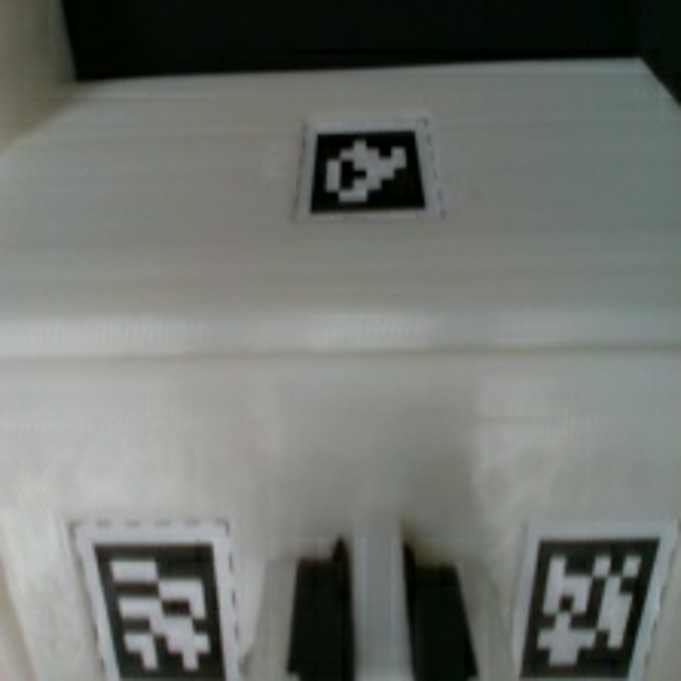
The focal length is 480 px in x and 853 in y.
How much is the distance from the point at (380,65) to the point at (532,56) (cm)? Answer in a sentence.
In the real scene, the point at (380,65) and the point at (532,56) are separated by 3.5 cm, point to point.
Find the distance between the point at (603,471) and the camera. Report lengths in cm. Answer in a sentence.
The scene depth at the point at (603,471) is 7.5 cm.
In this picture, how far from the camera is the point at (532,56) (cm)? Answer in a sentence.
The distance between the camera and the point at (532,56) comes out to 10.9 cm.
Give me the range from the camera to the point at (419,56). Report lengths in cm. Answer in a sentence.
The z-distance from the camera to the point at (419,56) is 11.1 cm.
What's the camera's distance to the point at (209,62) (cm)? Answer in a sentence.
From the viewpoint of this photo, the point at (209,62) is 11.5 cm away.
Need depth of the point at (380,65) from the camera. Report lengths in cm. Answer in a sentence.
The point at (380,65) has a depth from the camera of 11.2 cm.
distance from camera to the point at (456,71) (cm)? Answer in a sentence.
In camera coordinates, the point at (456,71) has a depth of 10.9 cm.
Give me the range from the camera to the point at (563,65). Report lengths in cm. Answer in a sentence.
The z-distance from the camera to the point at (563,65) is 10.8 cm.
